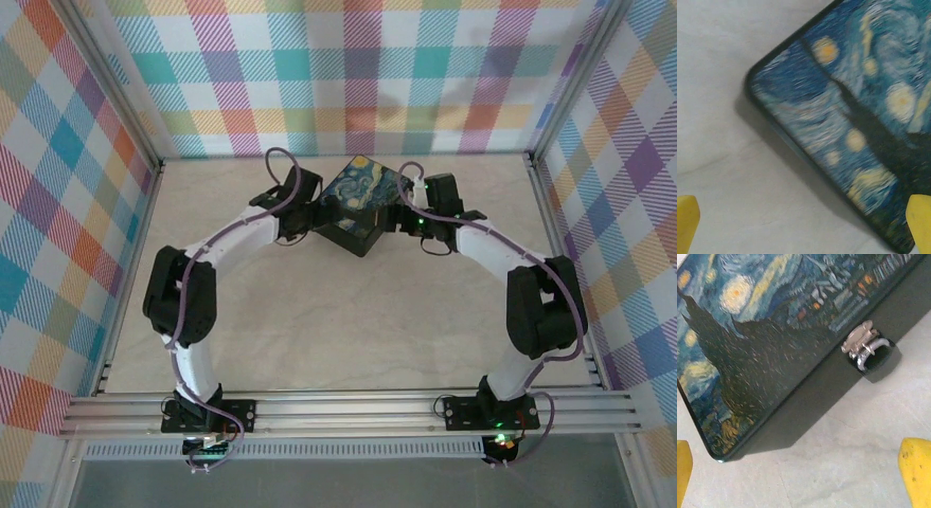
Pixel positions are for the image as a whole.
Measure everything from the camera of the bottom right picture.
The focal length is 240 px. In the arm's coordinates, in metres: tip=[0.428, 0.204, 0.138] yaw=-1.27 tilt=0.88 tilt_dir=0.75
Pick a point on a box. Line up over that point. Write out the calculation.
Box: at (781, 335)
Where the gripper would land: (864, 443)
Gap right in the picture ≈ -0.025 m
Gap up in the picture ≈ 0.067 m
Picture right, in the arm's axes = (cos(yaw), sin(yaw)) = (cos(-1.27), sin(-1.27)) = (0.296, -0.955)
Picture up, in the arm's axes = (-sin(yaw), cos(yaw)) = (0.955, 0.296)
Move = gap right × picture right + gap up × picture up = -0.025 × (0.296, -0.955) + 0.067 × (0.955, 0.296) = (0.057, 0.044) m
Target = tip + move = (0.428, 0.204) + (0.057, 0.044) = (0.485, 0.248) m
Length of the move = √(0.057² + 0.044²) = 0.072 m
Lined up before moving (within 0.02 m)? 0.072 ≥ 0.02, so no
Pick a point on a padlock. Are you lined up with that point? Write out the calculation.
Padlock: at (876, 356)
Where the gripper would land: (864, 443)
Gap right in the picture ≈ 0.026 m
Gap up in the picture ≈ 0.051 m
Picture right, in the arm's axes = (cos(yaw), sin(yaw)) = (cos(-1.27), sin(-1.27)) = (0.296, -0.955)
Picture up, in the arm's axes = (-sin(yaw), cos(yaw)) = (0.955, 0.296)
Move = gap right × picture right + gap up × picture up = 0.026 × (0.296, -0.955) + 0.051 × (0.955, 0.296) = (0.056, -0.010) m
Target = tip + move = (0.428, 0.204) + (0.056, -0.010) = (0.484, 0.194) m
Length of the move = √(0.056² + (-0.010)²) = 0.057 m
Lined up (within 0.02 m)? 0.057 ≥ 0.02, so no
